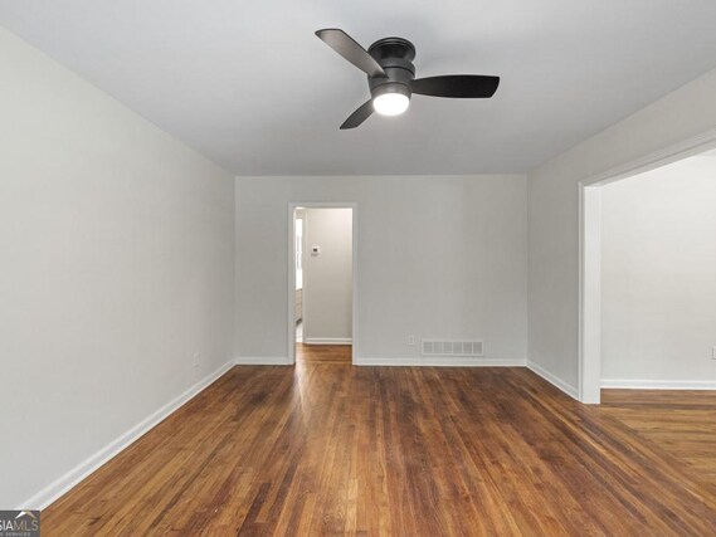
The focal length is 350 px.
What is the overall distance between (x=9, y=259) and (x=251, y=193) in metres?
3.03

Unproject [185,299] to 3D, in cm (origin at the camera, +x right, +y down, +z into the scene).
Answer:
(-164, 30, 336)

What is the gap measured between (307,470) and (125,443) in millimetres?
1366

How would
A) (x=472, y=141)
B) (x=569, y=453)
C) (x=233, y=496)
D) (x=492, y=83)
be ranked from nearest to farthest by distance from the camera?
(x=492, y=83), (x=233, y=496), (x=569, y=453), (x=472, y=141)

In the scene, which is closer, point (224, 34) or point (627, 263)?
point (224, 34)

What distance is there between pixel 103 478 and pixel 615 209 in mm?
4830

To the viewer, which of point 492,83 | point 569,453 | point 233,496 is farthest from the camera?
point 569,453

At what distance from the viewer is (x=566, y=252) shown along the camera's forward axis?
3510 mm

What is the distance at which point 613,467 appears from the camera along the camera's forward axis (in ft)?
7.30

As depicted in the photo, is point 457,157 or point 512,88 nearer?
point 512,88

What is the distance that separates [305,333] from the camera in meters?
5.91

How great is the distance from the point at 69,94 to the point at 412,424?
10.5ft

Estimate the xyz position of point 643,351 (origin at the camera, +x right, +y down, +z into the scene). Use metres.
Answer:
(2.95, 0.86, 3.58)

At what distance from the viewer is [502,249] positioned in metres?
4.46

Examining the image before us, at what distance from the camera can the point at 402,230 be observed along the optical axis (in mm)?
4524

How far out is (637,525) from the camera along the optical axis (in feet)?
5.70

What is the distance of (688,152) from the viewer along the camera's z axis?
2.21 m

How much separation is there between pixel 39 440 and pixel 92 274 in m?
0.95

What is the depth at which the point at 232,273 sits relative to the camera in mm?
4518

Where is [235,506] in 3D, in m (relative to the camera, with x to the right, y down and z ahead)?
(-0.66, 1.28, 1.90)

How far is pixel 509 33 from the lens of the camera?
168 centimetres

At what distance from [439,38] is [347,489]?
2.47 metres
